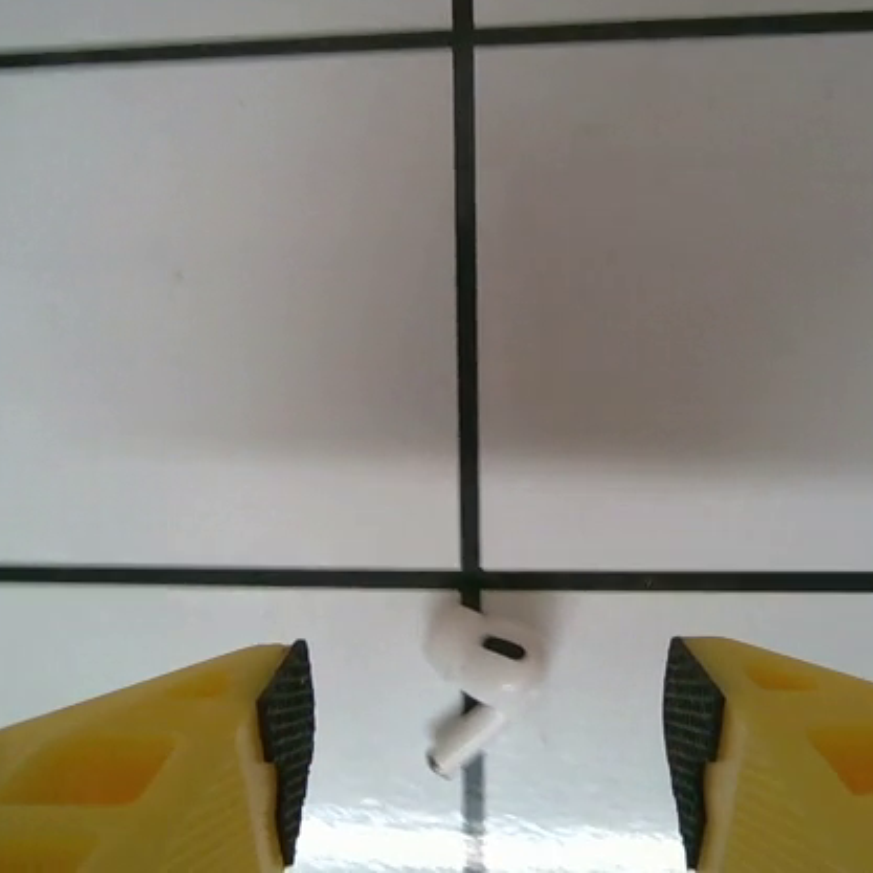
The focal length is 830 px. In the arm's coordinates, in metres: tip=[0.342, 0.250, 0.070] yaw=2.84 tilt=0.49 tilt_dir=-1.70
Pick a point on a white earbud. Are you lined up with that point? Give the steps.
White earbud: at (484, 654)
Where the gripper would land: (513, 570)
Error right in the picture ≈ -0.006 m
Error up in the picture ≈ -0.015 m
Picture right, in the arm's axes = (cos(yaw), sin(yaw)) = (cos(2.84), sin(2.84)) = (-0.955, 0.297)
Picture up, in the arm's axes = (-sin(yaw), cos(yaw)) = (-0.297, -0.955)
Move = error right × picture right + error up × picture up = -0.006 × (-0.955, 0.297) + (-0.015) × (-0.297, -0.955) = (0.010, 0.013) m
New position = tip + move = (0.342, 0.250) + (0.010, 0.013) = (0.352, 0.263) m
Length of the move = √(0.010² + 0.013²) = 0.016 m
Lined up (within 0.02 m)? 0.016 < 0.02, so yes
